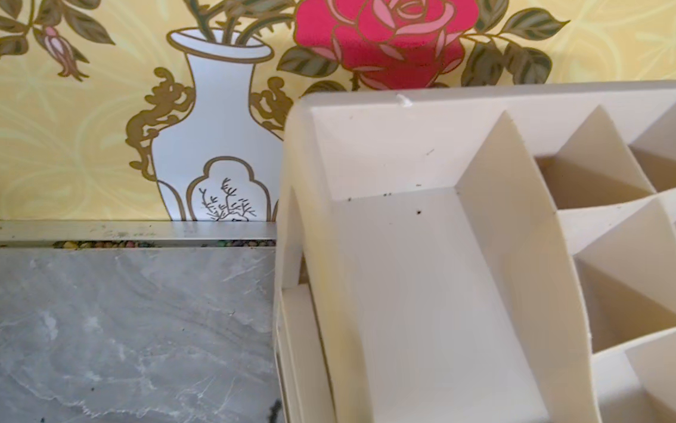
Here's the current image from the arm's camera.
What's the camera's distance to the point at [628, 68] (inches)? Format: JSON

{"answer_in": 12.6}

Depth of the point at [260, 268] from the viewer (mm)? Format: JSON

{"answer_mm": 412}

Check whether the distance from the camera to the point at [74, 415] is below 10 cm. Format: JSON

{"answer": false}

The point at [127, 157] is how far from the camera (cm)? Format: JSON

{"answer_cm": 35.5}

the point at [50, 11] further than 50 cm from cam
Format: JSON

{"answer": false}

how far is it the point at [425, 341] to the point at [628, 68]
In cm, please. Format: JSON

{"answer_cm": 29.8}

